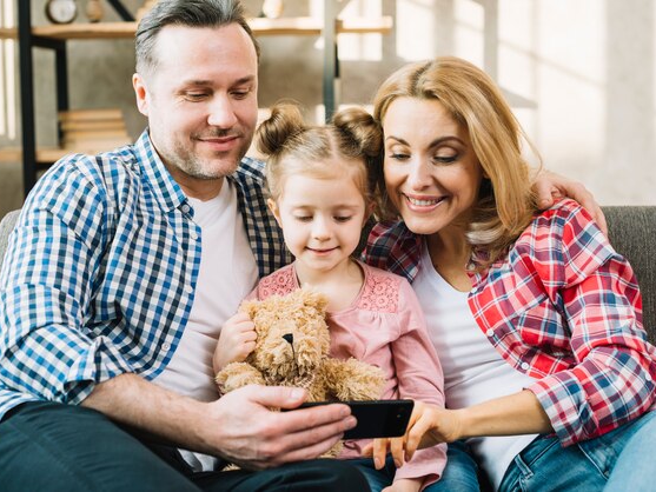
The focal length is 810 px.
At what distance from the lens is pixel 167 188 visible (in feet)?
5.32

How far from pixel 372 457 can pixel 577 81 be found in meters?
2.44

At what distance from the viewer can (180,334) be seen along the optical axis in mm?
1524

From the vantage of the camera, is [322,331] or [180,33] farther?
[180,33]

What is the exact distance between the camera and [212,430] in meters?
1.24

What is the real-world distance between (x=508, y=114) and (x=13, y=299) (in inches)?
37.2

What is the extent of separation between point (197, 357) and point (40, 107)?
2403mm

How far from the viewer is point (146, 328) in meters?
1.49

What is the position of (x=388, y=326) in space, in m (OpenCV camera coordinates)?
(0.11, 0.15, 1.47)

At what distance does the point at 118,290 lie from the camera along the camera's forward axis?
1.48 metres

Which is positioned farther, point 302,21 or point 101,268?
point 302,21

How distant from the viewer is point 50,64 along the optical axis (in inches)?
141

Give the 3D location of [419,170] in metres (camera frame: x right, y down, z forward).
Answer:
(0.17, -0.14, 1.51)

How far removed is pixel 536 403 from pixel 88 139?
2365mm

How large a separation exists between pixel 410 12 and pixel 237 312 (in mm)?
2237

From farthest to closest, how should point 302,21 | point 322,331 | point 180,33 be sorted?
1. point 302,21
2. point 180,33
3. point 322,331

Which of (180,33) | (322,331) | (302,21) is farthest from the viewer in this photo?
(302,21)

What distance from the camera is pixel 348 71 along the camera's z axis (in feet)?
11.3

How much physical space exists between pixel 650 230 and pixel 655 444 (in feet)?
2.16

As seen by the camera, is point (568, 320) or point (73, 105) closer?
point (568, 320)

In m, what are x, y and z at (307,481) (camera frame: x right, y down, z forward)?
(-0.03, 0.34, 1.17)

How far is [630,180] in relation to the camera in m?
3.46

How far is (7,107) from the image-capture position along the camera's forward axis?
3.60 meters
